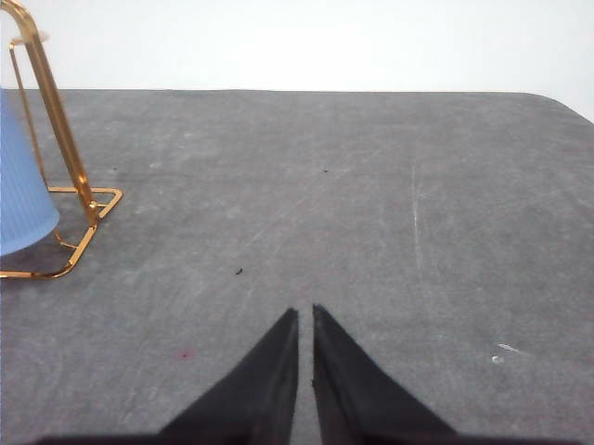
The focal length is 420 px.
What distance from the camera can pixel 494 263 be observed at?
1.061ft

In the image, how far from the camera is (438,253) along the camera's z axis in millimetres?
334

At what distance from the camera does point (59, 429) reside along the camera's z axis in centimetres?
21.0

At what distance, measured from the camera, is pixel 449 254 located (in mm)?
333

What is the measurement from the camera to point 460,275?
12.27 inches

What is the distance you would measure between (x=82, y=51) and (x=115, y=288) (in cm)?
51.8

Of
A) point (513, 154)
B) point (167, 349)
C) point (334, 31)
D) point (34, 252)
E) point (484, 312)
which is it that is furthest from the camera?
point (334, 31)

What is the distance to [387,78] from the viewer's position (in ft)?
2.206

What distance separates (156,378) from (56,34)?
24.54 inches

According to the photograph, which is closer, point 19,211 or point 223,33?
point 19,211

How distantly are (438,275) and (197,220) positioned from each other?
0.679ft

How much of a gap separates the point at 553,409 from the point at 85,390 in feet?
0.825

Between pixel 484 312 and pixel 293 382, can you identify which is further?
pixel 484 312

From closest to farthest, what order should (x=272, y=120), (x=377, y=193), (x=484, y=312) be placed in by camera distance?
(x=484, y=312) < (x=377, y=193) < (x=272, y=120)

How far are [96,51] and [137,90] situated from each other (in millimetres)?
80

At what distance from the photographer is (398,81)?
26.54 inches

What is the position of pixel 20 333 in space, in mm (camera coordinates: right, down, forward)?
(-176, 70, 261)

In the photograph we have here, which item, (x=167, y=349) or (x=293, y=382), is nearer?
(x=293, y=382)

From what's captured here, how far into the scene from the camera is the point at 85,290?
294mm

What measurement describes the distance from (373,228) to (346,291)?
0.275 feet

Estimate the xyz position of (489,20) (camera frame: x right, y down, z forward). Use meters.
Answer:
(0.273, -0.297, 0.624)

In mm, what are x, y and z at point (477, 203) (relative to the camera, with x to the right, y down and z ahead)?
(163, -17, 398)

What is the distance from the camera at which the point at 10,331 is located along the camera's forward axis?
0.263 m
